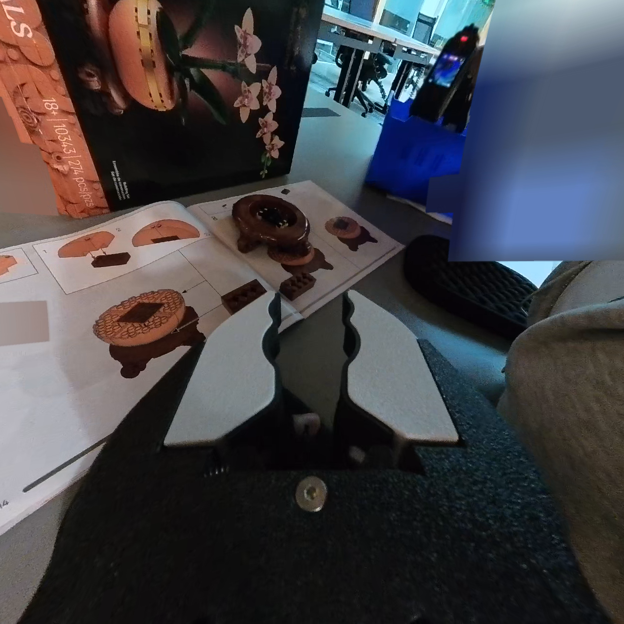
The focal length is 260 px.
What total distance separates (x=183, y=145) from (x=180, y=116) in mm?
24

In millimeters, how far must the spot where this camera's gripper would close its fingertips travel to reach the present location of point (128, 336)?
129

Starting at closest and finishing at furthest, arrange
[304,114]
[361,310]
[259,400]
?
1. [259,400]
2. [361,310]
3. [304,114]

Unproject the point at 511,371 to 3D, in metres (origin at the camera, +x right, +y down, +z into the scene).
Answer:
(0.133, 0.040, 0.175)

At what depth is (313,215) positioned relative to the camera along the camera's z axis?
333 millimetres

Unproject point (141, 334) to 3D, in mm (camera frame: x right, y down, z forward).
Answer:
(-116, 16, 177)

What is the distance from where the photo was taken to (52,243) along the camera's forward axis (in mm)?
204

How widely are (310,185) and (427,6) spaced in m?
6.313

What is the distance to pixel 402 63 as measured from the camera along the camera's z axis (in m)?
3.119

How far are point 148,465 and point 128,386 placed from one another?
0.401 ft

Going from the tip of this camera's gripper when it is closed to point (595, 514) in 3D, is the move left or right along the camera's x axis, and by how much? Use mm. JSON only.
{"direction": "right", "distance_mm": 139}

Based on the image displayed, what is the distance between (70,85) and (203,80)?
9.8 centimetres

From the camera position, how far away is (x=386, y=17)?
12.818 ft

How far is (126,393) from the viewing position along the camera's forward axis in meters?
0.153

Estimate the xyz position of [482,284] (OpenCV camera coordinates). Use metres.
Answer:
(0.199, -0.032, 0.305)

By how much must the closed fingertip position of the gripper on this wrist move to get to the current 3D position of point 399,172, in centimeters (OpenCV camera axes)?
(13.4, -20.4, 25.6)

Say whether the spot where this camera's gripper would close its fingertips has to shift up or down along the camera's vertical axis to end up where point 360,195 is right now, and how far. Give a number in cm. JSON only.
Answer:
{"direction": "up", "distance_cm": 17.2}

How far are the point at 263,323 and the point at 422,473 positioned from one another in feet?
0.230

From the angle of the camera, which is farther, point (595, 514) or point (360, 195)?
point (360, 195)

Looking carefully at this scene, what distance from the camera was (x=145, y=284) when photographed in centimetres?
20.1

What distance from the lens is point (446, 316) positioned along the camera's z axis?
0.280 metres

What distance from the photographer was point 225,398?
0.240ft

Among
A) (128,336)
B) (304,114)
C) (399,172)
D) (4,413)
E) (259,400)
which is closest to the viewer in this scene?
(259,400)

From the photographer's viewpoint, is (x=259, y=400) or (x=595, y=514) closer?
(x=259, y=400)

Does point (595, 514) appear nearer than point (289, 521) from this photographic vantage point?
No

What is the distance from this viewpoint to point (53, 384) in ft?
0.480

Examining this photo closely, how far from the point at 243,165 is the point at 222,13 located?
0.408 ft
